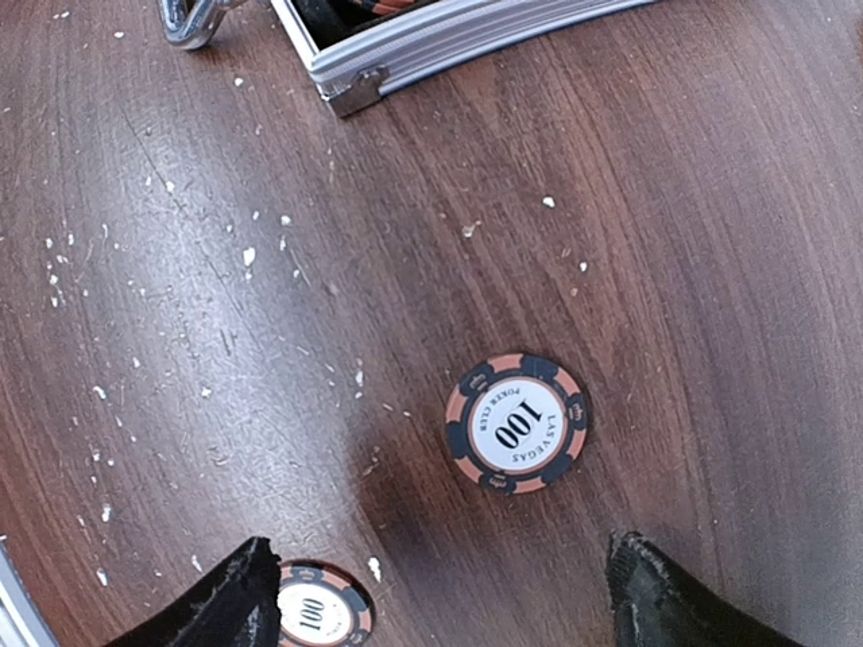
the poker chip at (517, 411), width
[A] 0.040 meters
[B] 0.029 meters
A
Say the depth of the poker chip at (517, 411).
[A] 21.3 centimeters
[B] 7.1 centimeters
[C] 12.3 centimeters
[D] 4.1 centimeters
C
